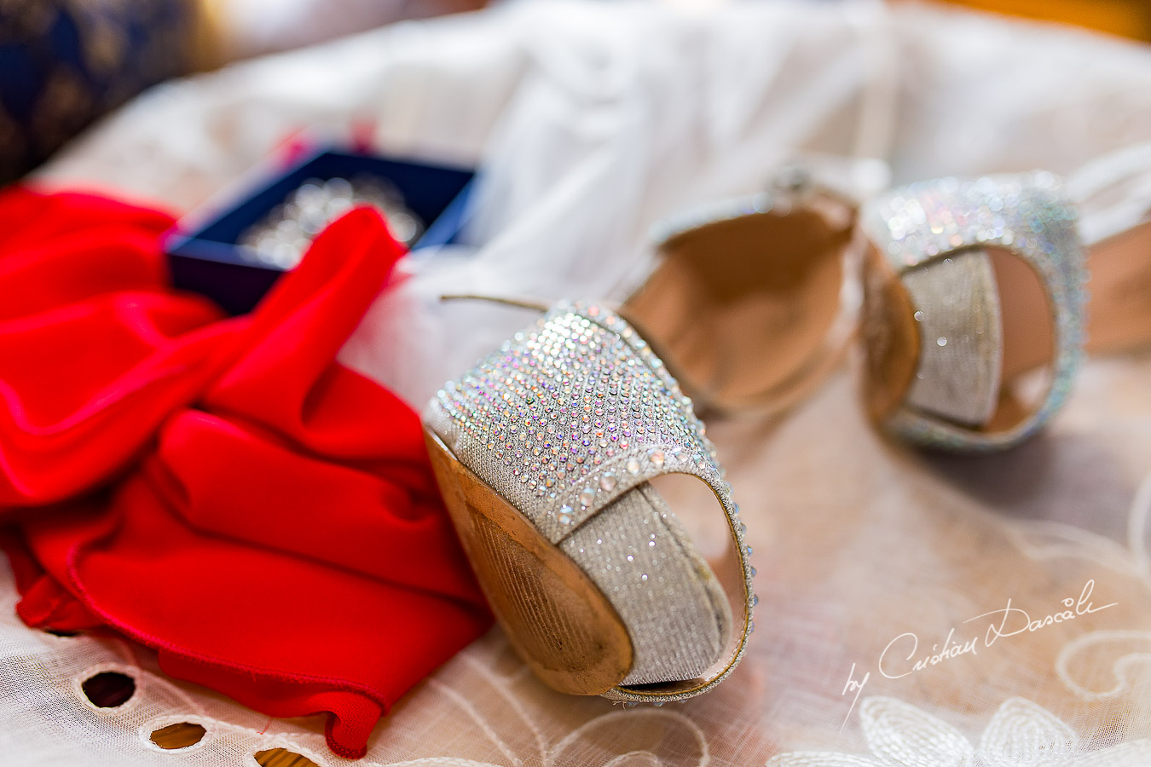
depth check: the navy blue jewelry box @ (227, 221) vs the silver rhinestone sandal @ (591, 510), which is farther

Of the two, the navy blue jewelry box @ (227, 221) and the silver rhinestone sandal @ (591, 510), the farther is the navy blue jewelry box.

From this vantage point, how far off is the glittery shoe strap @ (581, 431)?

The glittery shoe strap @ (581, 431) lies at roughly 26.5 centimeters from the camera.

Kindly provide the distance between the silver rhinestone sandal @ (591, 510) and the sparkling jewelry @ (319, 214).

The silver rhinestone sandal @ (591, 510) and the sparkling jewelry @ (319, 214) are 22.7 centimeters apart.

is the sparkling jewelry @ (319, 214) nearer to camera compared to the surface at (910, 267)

No

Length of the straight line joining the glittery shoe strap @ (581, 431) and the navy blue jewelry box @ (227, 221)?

The distance of the glittery shoe strap @ (581, 431) from the navy blue jewelry box @ (227, 221) is about 21.7 centimeters.

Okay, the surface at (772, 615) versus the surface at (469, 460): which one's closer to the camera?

Between the surface at (772, 615) and the surface at (469, 460), the one closer to the camera is the surface at (469, 460).

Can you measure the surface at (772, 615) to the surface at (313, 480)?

The surface at (772, 615) and the surface at (313, 480) are 14.1 centimeters apart.

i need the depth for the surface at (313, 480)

The camera is separated from the surface at (313, 480) by 29.5 centimeters.

